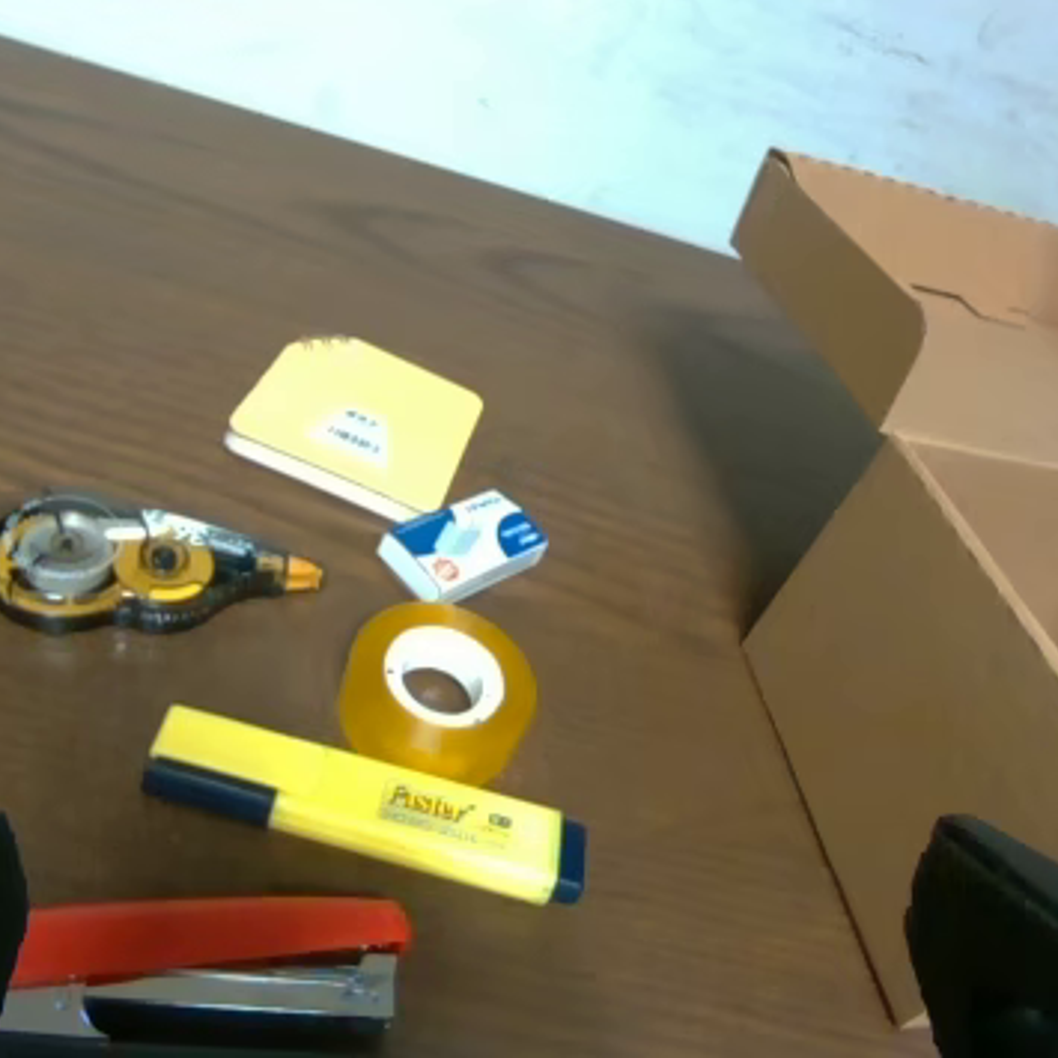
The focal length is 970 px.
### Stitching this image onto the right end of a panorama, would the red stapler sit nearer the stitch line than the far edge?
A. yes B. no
A. yes

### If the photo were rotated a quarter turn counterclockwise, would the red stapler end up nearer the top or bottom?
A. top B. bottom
B. bottom

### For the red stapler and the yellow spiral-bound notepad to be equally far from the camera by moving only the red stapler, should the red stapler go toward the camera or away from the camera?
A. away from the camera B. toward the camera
A. away from the camera

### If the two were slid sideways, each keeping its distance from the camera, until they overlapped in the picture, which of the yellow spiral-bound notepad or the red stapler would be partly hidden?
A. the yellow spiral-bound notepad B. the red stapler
A. the yellow spiral-bound notepad

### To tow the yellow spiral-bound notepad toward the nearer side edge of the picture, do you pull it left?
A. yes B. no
A. yes

